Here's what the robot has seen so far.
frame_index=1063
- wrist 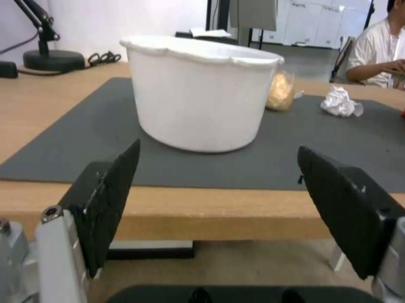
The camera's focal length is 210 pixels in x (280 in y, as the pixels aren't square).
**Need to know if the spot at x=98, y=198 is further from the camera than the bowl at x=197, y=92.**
No.

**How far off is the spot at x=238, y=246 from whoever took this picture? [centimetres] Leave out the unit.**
120.2

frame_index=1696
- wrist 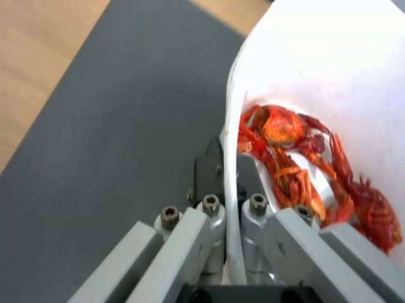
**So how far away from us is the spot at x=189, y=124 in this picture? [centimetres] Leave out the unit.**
28.7

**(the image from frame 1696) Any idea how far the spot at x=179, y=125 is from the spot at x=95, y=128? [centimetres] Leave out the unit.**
10.2

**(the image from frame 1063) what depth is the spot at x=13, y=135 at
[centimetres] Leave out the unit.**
27.6

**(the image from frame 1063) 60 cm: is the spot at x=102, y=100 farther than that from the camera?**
No.

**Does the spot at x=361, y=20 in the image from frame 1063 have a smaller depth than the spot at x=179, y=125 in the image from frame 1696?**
No.

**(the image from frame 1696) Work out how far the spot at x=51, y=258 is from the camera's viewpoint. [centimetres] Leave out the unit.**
18.4

